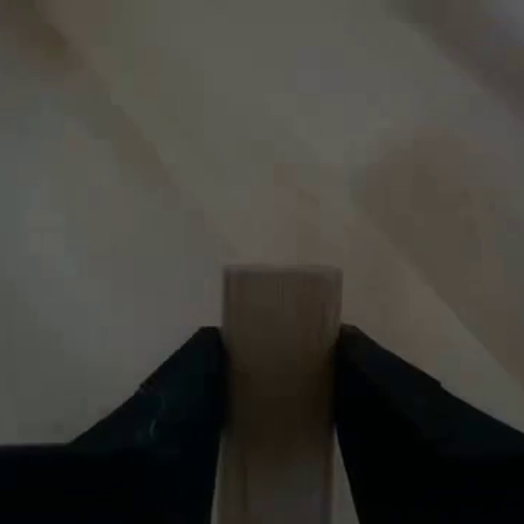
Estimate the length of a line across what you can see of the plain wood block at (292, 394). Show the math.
Physical size: about 2.0 cm
Endpoints: (230, 393), (330, 396)
Apparent size = sqrt((330 - 230)^2 + (396 - 393)^2) = 100 px
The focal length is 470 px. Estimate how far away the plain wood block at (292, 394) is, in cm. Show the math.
Distance from the camera = focal length * physical size / apparent size = 470 * 2.0 / 100 = 9.4 cm
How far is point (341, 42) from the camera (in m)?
0.181
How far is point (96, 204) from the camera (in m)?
0.169
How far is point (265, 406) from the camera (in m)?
0.094
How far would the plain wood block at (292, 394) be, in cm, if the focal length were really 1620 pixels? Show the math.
Distance from the camera = focal length * physical size / apparent size = 1620 * 2.0 / 100 = 32.4 cm
